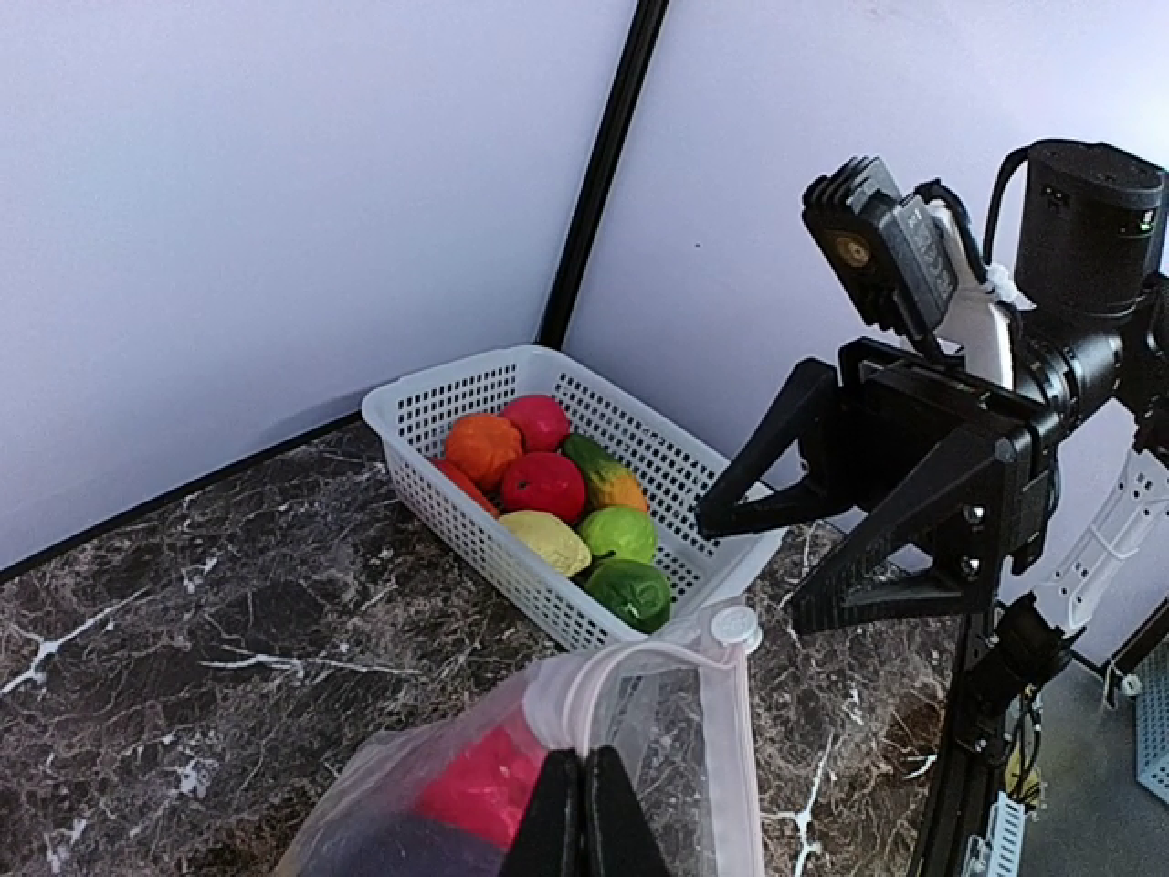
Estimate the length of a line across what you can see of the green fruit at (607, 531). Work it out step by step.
Real size: about 7.1 cm
Edge pixels: (577, 529), (656, 536)
Size in the image = sqrt((656 - 577)^2 + (536 - 529)^2) = 79 px
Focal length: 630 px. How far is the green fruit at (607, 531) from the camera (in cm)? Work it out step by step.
Distance = focal length * real size / size in the image = 630 * 7.1 / 79 = 56.6 cm
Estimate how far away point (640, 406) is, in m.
0.651
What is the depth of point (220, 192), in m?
0.433
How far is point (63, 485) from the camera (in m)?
0.420
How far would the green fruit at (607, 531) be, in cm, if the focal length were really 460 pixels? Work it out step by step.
Distance = focal length * real size / size in the image = 460 * 7.1 / 79 = 41.3 cm
